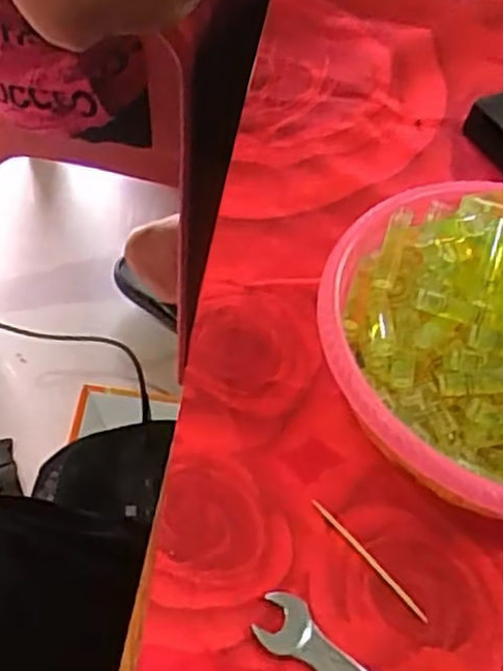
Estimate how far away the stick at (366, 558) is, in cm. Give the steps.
Edge pixels: (314, 500), (427, 622)
True size ≈ 6.8 cm
Size in the image = √((427 - 314)² + (622 - 500)²) = 166 px
Focal length ≈ 770 px
Distance = focal length × true size / size in the image = 770 × 6.8 / 166 = 31.5 cm
